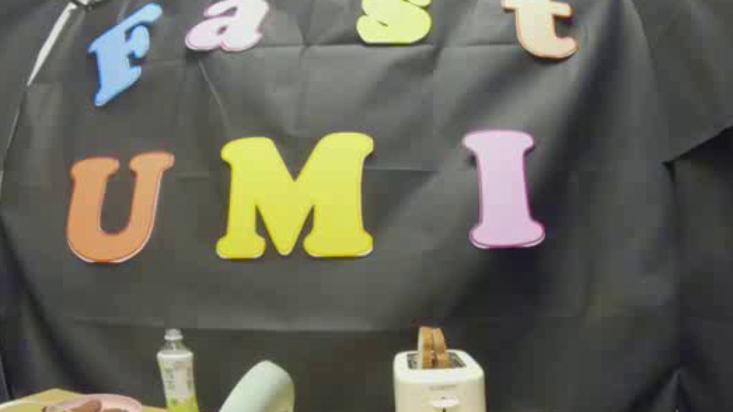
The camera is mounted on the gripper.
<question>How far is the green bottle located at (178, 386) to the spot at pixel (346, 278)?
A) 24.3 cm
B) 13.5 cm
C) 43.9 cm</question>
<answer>C</answer>
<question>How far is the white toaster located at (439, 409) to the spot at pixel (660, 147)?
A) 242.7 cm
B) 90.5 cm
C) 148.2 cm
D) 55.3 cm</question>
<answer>B</answer>
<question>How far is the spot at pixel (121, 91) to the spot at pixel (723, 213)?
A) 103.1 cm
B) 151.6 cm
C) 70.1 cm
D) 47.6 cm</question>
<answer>B</answer>
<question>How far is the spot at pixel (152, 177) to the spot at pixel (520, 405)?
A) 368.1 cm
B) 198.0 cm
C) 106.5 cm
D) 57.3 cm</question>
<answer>C</answer>
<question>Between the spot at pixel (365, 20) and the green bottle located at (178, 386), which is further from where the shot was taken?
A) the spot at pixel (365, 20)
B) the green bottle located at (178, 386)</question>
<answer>A</answer>
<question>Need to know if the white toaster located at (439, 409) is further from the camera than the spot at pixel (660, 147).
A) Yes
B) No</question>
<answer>B</answer>
